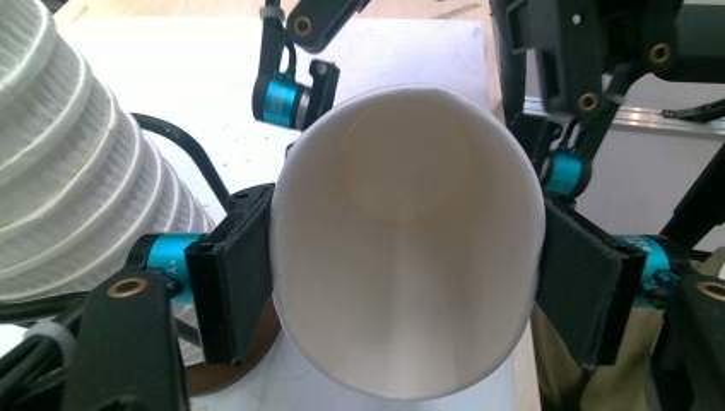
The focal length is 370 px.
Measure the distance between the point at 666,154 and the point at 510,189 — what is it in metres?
1.28

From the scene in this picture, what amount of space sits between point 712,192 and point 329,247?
1.700ft

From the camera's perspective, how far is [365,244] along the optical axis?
13.8 centimetres

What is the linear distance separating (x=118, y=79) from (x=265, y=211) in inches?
16.07

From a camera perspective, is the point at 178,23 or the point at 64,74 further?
the point at 178,23

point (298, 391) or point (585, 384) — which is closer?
point (298, 391)

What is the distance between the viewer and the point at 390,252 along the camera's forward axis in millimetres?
140

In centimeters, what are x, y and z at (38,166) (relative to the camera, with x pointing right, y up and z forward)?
(-8.5, 1.0, 9.7)

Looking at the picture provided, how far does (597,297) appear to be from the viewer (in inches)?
2.75

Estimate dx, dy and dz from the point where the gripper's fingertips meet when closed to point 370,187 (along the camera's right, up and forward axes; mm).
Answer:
(-6, 15, 40)

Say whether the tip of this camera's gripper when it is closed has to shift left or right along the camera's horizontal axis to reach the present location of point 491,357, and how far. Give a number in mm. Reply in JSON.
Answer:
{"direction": "right", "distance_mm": 22}

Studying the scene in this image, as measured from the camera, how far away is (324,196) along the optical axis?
121mm

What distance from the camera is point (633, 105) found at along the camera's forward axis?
1150mm

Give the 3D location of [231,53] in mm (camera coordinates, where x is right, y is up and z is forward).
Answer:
(-143, 165, 403)

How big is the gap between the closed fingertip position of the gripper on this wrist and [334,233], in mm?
24

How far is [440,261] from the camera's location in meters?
0.13

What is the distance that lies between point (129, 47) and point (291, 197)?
455mm

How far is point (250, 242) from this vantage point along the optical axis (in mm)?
80

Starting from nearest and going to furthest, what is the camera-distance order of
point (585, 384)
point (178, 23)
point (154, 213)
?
1. point (154, 213)
2. point (585, 384)
3. point (178, 23)

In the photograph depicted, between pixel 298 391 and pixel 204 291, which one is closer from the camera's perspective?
pixel 204 291

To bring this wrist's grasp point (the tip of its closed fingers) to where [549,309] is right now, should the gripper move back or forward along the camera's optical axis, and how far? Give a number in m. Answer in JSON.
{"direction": "back", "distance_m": 0.028}

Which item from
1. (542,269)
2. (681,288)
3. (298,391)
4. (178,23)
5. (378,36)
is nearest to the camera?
(681,288)

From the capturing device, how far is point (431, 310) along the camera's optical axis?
0.11 m

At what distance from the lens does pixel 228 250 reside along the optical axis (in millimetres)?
71

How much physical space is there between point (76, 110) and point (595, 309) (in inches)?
5.41

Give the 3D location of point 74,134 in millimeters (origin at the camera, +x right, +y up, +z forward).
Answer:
(-82, 20, 104)

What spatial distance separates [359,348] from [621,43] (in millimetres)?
116
